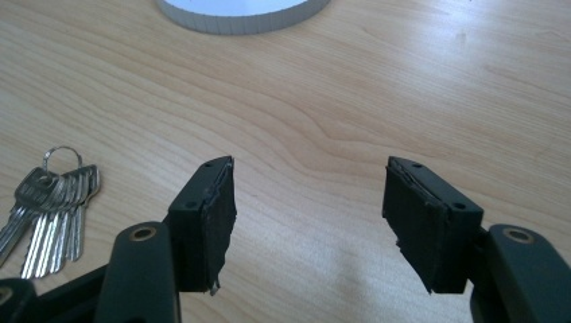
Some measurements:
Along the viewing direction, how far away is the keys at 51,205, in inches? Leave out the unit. 5.9
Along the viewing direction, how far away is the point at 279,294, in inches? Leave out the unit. 5.1
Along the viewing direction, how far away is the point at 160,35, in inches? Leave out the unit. 9.1
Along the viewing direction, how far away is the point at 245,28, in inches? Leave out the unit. 8.9
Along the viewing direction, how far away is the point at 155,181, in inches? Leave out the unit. 6.4
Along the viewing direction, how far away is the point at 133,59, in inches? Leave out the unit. 8.6
